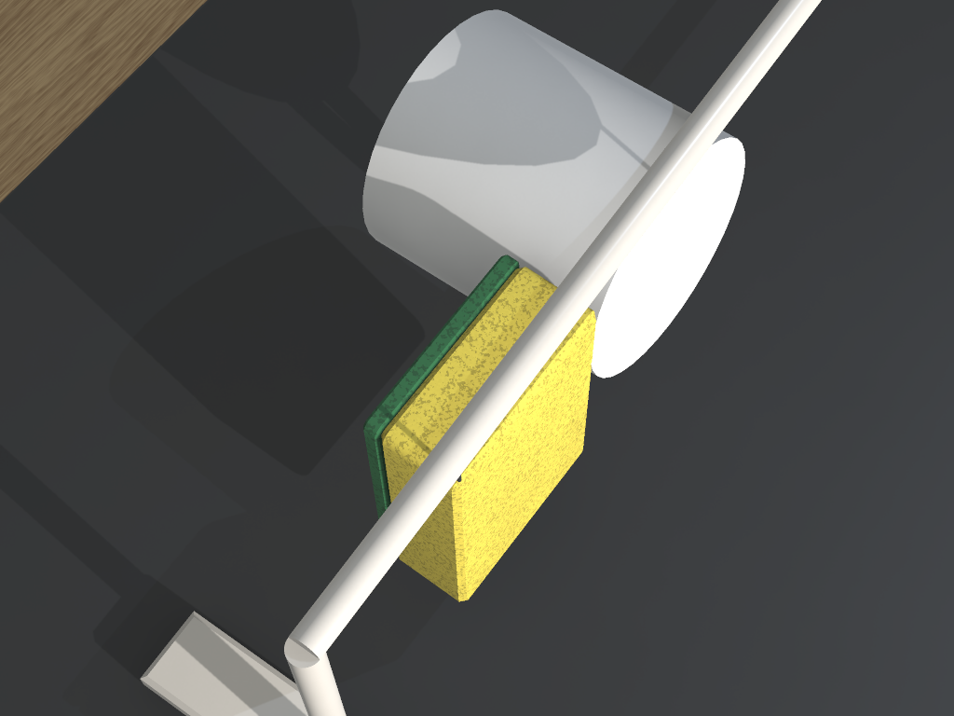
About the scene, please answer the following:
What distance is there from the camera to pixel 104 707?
686mm

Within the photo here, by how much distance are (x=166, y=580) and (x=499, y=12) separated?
0.776 ft

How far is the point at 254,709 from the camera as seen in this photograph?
67.2cm

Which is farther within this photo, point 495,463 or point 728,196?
point 728,196

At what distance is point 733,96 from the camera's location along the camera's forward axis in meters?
0.584

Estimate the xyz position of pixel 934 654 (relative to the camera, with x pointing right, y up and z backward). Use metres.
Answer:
(0.162, -0.105, -0.689)

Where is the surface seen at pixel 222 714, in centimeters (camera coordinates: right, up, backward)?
(-8.8, -12.3, -67.2)

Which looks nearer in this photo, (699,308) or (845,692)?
(845,692)

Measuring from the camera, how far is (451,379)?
0.578 metres

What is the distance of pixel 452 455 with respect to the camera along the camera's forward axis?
21.16 inches

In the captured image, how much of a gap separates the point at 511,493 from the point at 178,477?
15.4 centimetres

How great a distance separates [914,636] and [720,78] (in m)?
0.226

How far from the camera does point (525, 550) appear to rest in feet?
2.320

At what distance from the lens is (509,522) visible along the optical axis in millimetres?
649

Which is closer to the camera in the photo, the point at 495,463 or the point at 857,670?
the point at 495,463

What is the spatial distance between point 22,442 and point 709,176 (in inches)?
11.08

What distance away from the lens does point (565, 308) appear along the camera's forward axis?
556 mm
